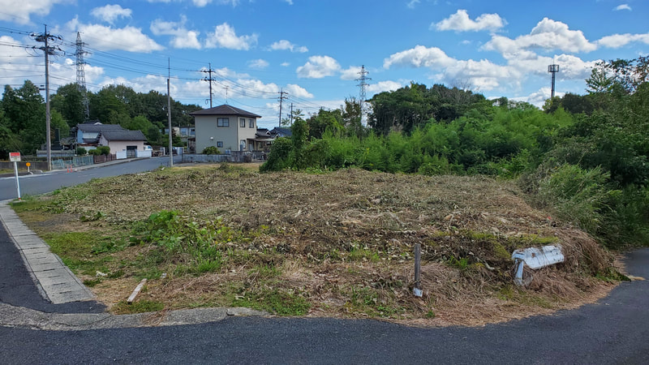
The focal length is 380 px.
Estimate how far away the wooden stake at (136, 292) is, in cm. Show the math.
Edge pixels: (146, 278), (127, 303)
Actual size ≈ 30.4 cm
Size in the image = √((146 - 127)² + (303 - 278)²) = 31 px
Depth = focal length · actual size / size in the image = 380 · 30.4 / 31 = 372.6 cm
